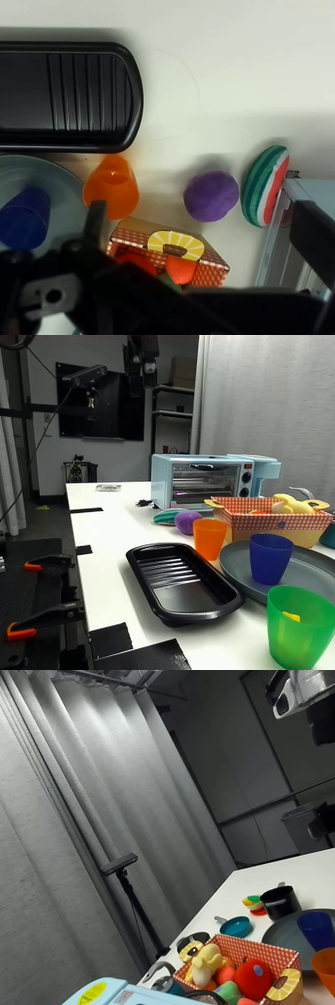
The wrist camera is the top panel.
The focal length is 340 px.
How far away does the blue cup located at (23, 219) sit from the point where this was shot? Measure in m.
0.476 m
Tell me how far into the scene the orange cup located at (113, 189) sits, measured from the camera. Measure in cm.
52.6 cm
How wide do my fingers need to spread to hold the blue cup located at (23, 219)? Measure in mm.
95 mm
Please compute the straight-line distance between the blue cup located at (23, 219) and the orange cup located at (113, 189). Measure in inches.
5.4 in
